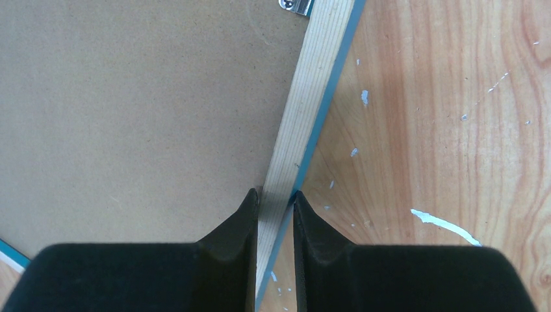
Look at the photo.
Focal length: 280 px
- depth of pixel (23, 62): 0.188 m
- dist pixel (95, 56) to pixel (23, 62): 0.071 m
- larger camera distance pixel (427, 86) or pixel (95, 56): pixel (95, 56)
- pixel (435, 220) range from camera: 0.129 m
